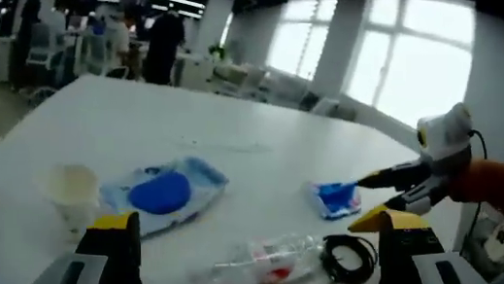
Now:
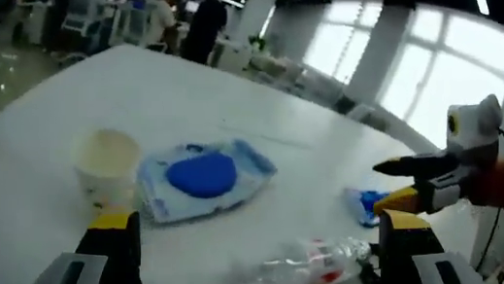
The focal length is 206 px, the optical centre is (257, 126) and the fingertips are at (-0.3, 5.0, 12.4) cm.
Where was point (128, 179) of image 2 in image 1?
[93, 206]
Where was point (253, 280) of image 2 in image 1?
[210, 281]
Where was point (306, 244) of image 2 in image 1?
[251, 245]
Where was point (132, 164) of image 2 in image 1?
[93, 194]
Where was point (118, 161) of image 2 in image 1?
[81, 192]
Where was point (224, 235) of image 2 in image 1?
[182, 244]
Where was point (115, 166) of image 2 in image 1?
[79, 196]
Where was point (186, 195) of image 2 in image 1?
[147, 214]
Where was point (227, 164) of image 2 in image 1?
[181, 181]
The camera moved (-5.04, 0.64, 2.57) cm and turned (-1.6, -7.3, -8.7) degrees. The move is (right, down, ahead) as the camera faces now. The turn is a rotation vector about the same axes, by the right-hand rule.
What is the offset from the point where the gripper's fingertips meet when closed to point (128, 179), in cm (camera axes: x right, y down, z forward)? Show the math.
Same point in image 1: (93, 206)
Lens distortion: too large to triangulate
Depth by eye ≈ 15.1 cm
Right of the camera ≈ -11.3 cm
Down from the camera ≈ 4.7 cm
Offset = (right, down, depth) - fingertips = (-11.3, 4.7, 15.1) - (-0.3, 5.0, 12.4) = (-11.0, -0.3, 2.7) cm
Between the fingers? no
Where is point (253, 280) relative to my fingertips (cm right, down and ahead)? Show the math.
Same point in image 1: (210, 281)
Lens distortion: too large to triangulate
Depth by eye ≈ 17.2 cm
Right of the camera ≈ -0.4 cm
Down from the camera ≈ 16.2 cm
Offset = (right, down, depth) - fingertips = (-0.4, 16.2, 17.2) - (-0.3, 5.0, 12.4) = (-0.1, 11.2, 4.8) cm
Between the fingers? no
